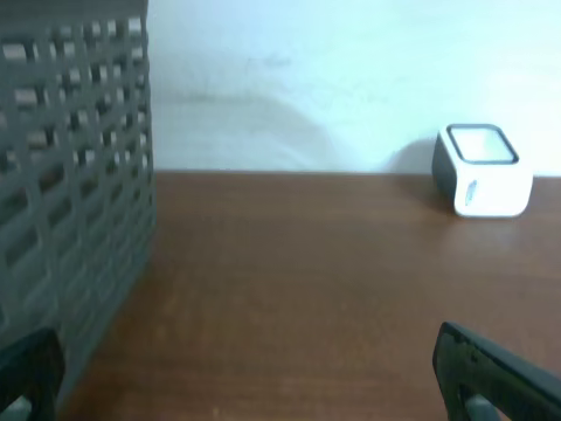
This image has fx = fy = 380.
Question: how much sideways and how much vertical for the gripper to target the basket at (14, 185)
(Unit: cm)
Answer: 11.7 cm left and 0.1 cm up

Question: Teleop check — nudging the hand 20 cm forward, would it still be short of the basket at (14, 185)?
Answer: no

